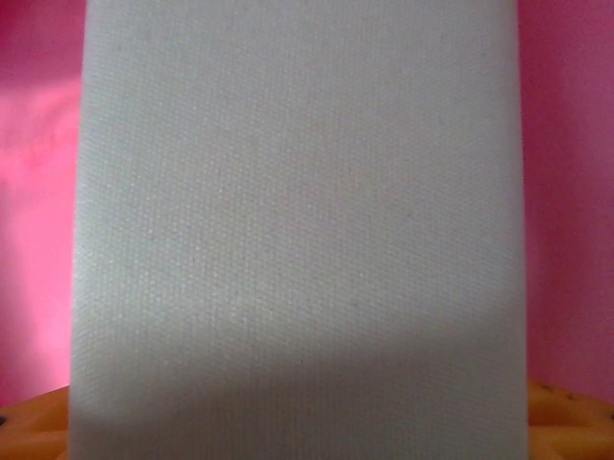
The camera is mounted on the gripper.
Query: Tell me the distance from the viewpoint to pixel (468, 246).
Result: It's 5.5 cm away.
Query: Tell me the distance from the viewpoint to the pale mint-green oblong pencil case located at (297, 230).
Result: It's 5.4 cm away.
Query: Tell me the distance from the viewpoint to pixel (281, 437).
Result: It's 5.3 cm away.
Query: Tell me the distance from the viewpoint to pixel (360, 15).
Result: It's 5.6 cm away.
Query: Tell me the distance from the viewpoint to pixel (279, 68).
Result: It's 5.6 cm away.
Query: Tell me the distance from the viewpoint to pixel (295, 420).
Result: It's 5.3 cm away.
